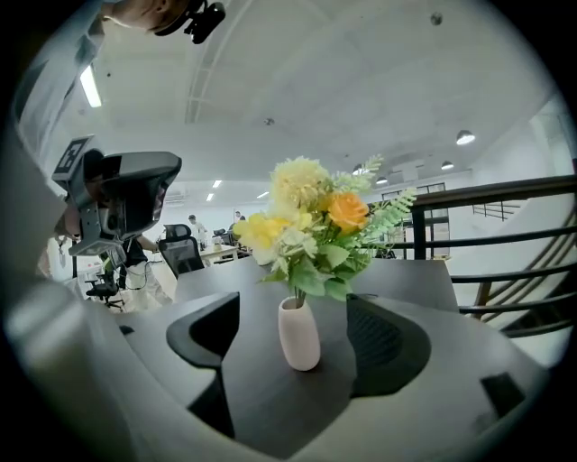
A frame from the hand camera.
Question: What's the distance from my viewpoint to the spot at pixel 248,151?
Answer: roughly 10 feet

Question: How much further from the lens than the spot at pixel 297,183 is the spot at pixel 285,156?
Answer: roughly 12 feet

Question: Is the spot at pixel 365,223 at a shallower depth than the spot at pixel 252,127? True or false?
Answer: true

